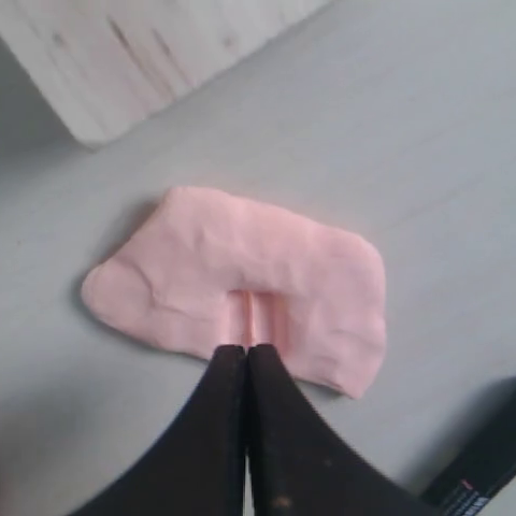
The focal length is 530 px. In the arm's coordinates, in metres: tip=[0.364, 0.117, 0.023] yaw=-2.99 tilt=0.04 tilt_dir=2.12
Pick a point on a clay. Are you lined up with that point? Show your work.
Clay: at (223, 268)
Spot straight below the gripper: (243, 311)
Offset right in the picture: about -0.006 m
Offset up in the picture: about 0.014 m
Picture right, in the arm's axes = (cos(yaw), sin(yaw)) = (cos(-2.99), sin(-2.99)) = (-0.989, -0.151)
Picture up, in the arm's axes = (-sin(yaw), cos(yaw)) = (0.151, -0.989)
Move = offset right * picture right + offset up * picture up = -0.006 * (-0.989, -0.151) + 0.014 * (0.151, -0.989) = (0.008, -0.013) m
Goal = tip + move = (0.364, 0.117) + (0.008, -0.013) = (0.372, 0.104) m
Length of the move = sqrt(0.008^2 + (-0.013)^2) = 0.015 m
Lined up (within 0.02 m)? 0.015 < 0.02, so yes
